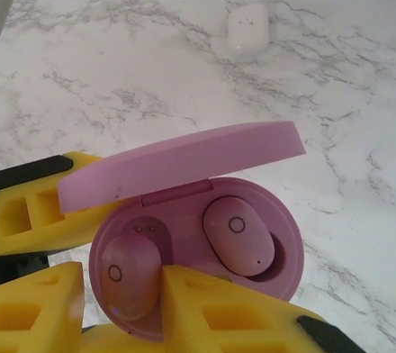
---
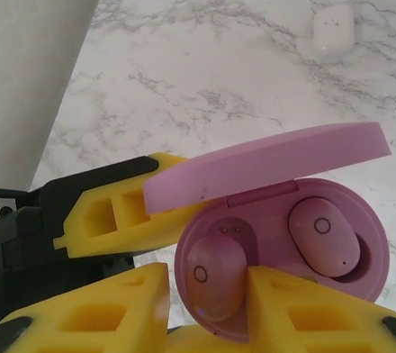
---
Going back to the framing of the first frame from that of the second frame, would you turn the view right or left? right
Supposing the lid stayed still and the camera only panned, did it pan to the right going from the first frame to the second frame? no
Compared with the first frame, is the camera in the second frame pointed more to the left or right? left
